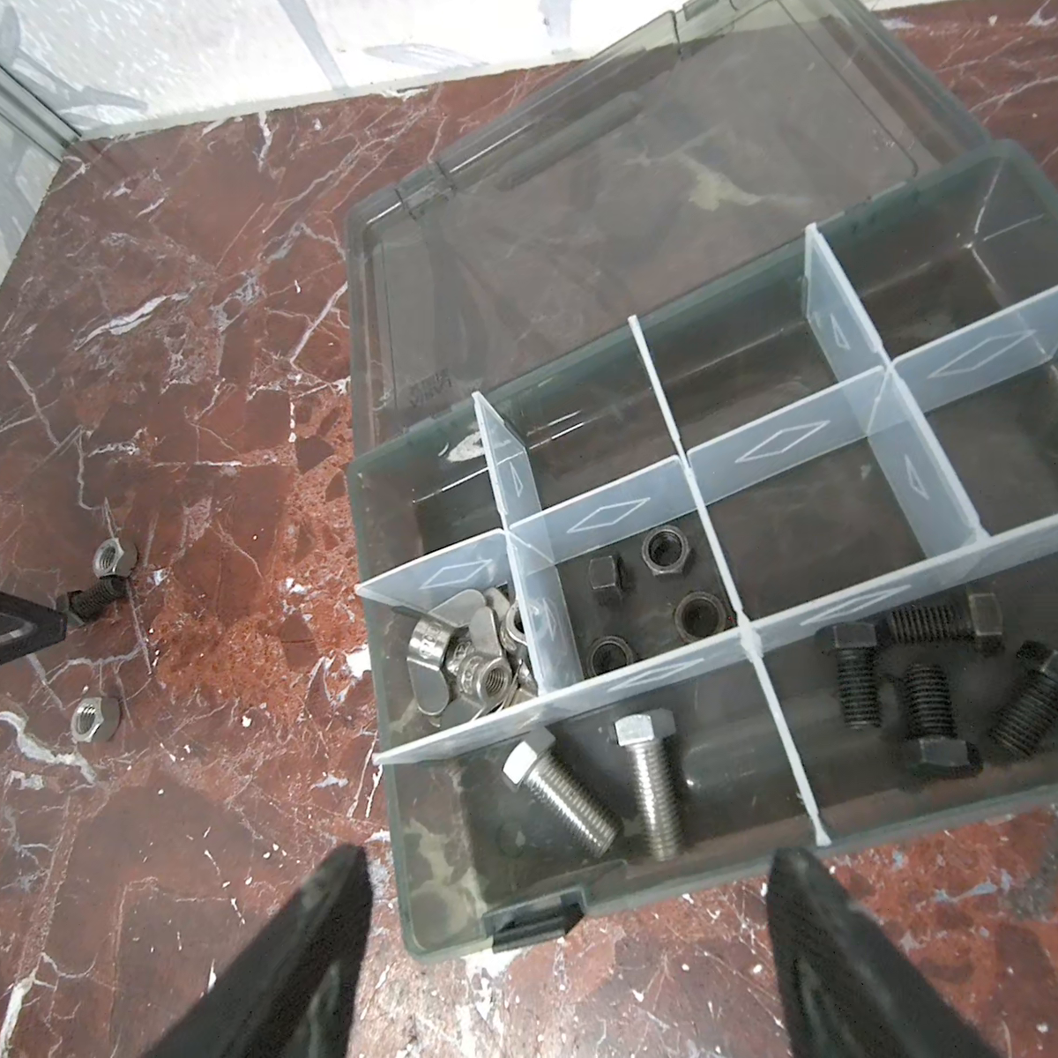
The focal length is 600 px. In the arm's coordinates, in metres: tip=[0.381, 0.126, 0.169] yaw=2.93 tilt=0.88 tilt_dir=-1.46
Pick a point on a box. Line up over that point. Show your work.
Box: at (434, 915)
Going straight down, the gripper lands at: (699, 809)
Error right in the image ≈ -0.098 m
Error up in the image ≈ -0.035 m
Image right, in the arm's axes = (cos(yaw), sin(yaw)) = (cos(2.93), sin(2.93)) = (-0.978, 0.210)
Image up, in the arm's axes = (-sin(yaw), cos(yaw)) = (-0.210, -0.978)
Move = error right × image right + error up × image up = -0.098 × (-0.978, 0.210) + (-0.035) × (-0.210, -0.978) = (0.103, 0.014) m
New position = tip + move = (0.381, 0.126) + (0.103, 0.014) = (0.484, 0.140) m
Length of the move = √(0.103² + 0.014²) = 0.104 m
Lined up to begin with (within 0.02 m)? 0.104 ≥ 0.02, so no
